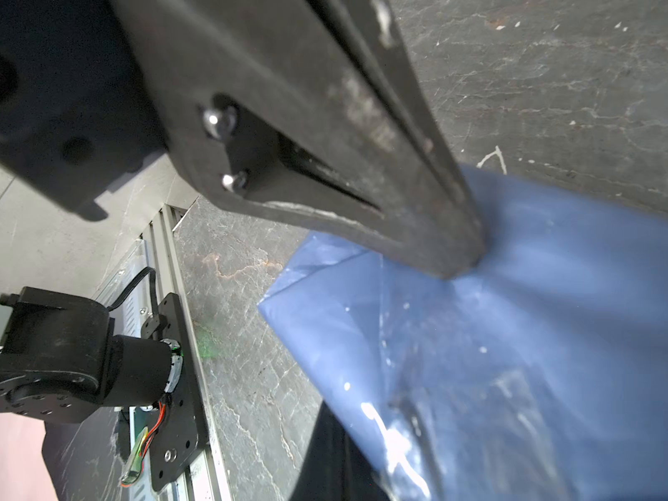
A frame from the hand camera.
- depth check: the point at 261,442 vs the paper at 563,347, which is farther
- The point at 261,442.
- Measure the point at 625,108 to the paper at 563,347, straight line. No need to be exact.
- Approximately 22 centimetres.
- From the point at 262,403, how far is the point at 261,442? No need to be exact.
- Approximately 3 centimetres.
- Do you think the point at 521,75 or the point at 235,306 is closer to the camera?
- The point at 521,75.
